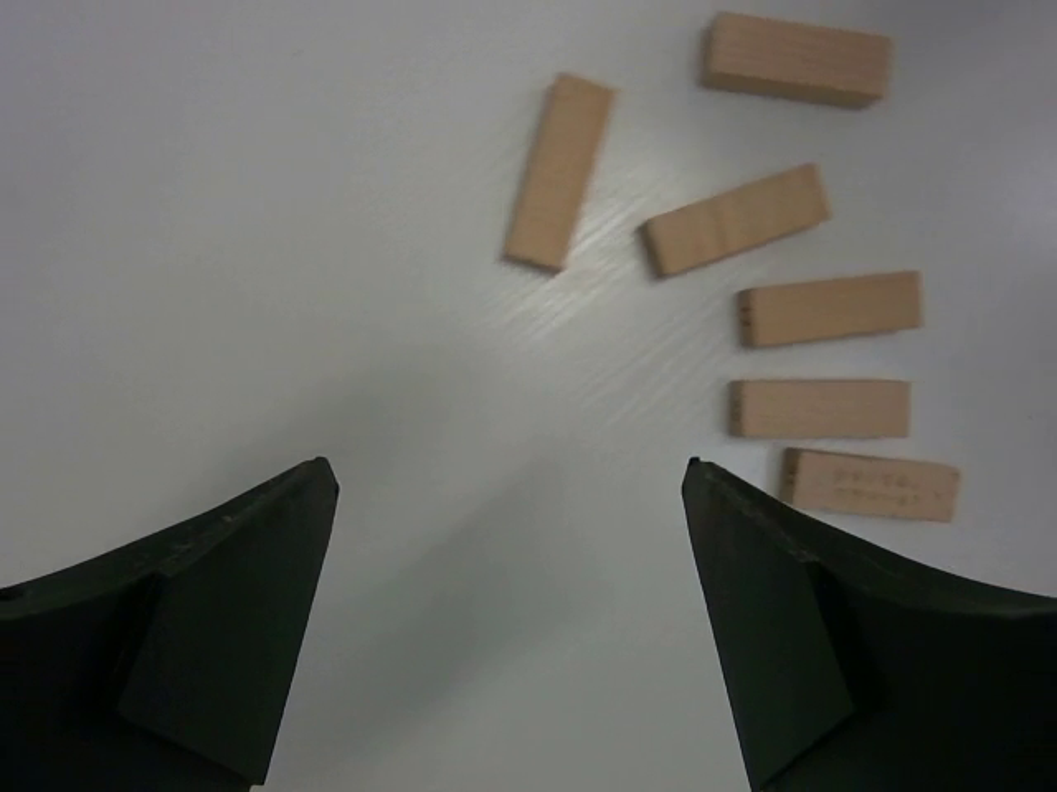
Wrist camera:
Suppose the robot spins its wrist half a turn around the camera's viewing axis. Would the wood block at (573, 122) then appear left or right of the light-tan rectangular wooden block at (867, 304)?
a: right b: left
=> a
Reading this photo right to left, which comes first, the wood block at (573, 122) or the light-tan rectangular wooden block at (867, 304)?
a: the light-tan rectangular wooden block b: the wood block
=> a
